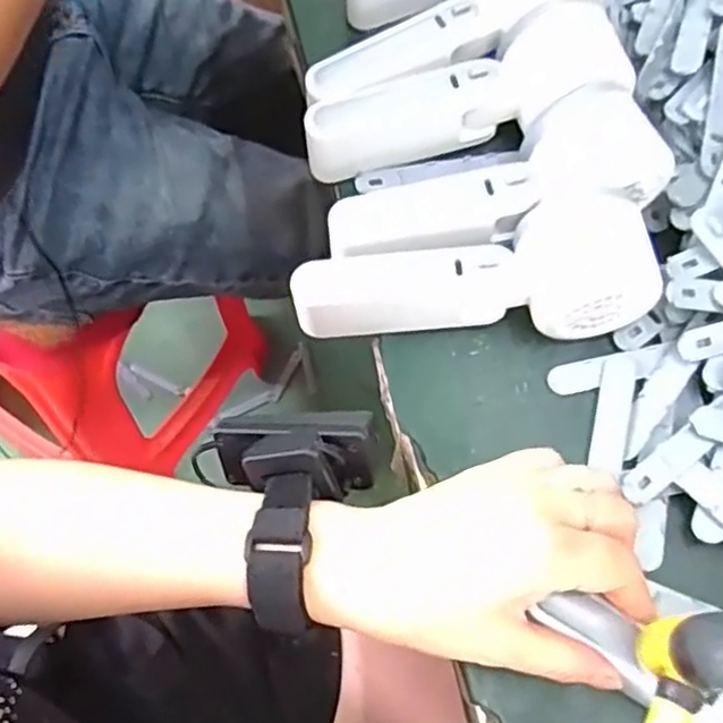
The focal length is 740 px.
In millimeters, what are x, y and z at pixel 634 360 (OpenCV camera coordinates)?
(134, 1, 377)

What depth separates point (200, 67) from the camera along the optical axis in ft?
2.47

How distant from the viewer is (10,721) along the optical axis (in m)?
0.21

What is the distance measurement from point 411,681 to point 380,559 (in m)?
0.27

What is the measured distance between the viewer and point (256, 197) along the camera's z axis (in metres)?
0.67

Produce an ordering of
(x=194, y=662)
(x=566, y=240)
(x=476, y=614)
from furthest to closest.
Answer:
(x=194, y=662) > (x=566, y=240) > (x=476, y=614)

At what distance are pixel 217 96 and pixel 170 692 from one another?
0.60 metres

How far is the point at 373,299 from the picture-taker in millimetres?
353

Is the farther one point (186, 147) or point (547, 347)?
point (186, 147)

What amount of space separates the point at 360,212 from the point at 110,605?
0.22 metres

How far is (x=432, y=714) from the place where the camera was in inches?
19.67

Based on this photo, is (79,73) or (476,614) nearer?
(476,614)

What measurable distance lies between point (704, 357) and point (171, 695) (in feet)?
1.09

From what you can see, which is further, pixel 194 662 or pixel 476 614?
pixel 194 662

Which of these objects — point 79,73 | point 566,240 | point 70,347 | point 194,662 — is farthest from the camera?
point 70,347

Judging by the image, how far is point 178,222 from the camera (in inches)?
23.91

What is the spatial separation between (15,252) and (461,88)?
1.254 feet

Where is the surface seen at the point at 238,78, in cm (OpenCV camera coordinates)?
(-12.9, -28.8, 78.7)

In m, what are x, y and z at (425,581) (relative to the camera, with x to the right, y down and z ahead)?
(0.023, 0.081, 0.265)

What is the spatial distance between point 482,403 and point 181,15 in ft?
1.86

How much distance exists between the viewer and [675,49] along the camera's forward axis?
1.438ft

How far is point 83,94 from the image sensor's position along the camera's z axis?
0.61 m

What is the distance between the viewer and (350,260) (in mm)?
355
